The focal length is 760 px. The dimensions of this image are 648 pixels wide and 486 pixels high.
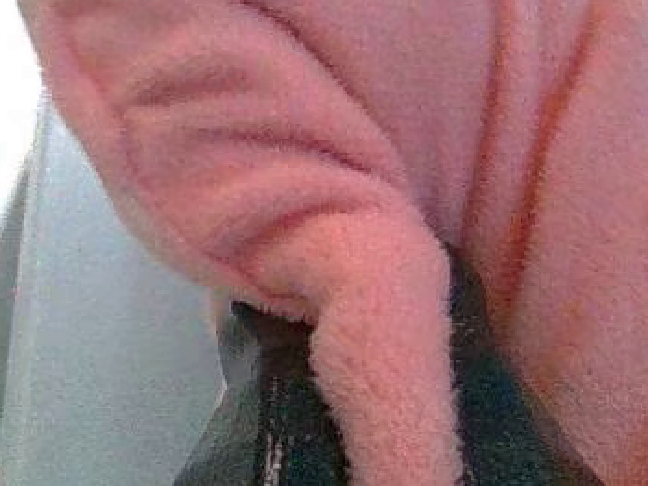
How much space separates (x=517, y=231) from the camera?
91 millimetres

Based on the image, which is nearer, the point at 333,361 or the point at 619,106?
the point at 333,361

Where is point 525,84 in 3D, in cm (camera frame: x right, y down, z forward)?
(2.4, -1.9, 8.9)

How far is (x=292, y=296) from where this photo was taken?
0.074 m

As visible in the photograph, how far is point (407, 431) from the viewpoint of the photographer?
0.195 ft

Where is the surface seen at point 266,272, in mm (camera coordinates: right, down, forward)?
(-6, 3, 76)

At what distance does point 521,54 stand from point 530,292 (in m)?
0.028

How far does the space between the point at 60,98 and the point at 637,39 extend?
7.1 centimetres

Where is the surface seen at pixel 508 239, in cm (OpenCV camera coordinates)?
(2.2, 0.0, 9.1)

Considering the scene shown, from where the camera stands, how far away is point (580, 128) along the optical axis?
0.300 feet

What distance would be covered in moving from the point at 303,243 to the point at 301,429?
0.019 meters

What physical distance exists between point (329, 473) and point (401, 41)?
48 mm

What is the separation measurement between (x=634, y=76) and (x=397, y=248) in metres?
0.045

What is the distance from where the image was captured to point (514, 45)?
0.089 meters

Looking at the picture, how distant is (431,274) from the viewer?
69mm

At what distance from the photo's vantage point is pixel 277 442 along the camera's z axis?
61 mm

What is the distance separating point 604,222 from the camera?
0.088m

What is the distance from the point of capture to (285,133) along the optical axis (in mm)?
78

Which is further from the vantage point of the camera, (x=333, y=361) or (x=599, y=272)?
(x=599, y=272)
